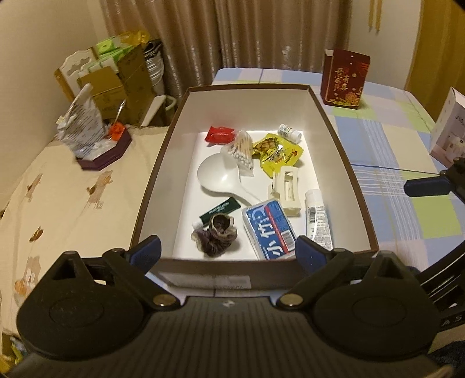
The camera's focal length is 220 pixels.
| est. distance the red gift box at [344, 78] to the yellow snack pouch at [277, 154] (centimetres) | 31.5 |
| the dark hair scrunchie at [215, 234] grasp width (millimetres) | 63 |
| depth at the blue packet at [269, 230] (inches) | 11.3 |
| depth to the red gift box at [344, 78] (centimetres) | 46.8 |
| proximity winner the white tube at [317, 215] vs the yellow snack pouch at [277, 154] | white tube |
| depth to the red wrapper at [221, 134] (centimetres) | 44.8 |
